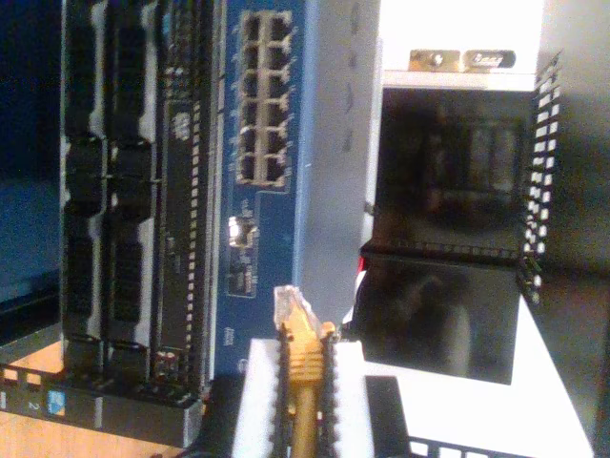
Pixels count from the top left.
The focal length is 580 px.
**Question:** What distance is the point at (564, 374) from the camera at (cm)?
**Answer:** 36.0 centimeters

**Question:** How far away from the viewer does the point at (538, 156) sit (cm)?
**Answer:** 57.7 centimeters

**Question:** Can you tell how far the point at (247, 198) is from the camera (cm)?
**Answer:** 30.5 centimeters

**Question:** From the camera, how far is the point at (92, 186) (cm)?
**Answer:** 31.2 centimeters

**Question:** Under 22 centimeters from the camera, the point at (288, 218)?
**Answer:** nope

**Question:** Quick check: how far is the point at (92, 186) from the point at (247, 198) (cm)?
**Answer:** 8.3 centimeters

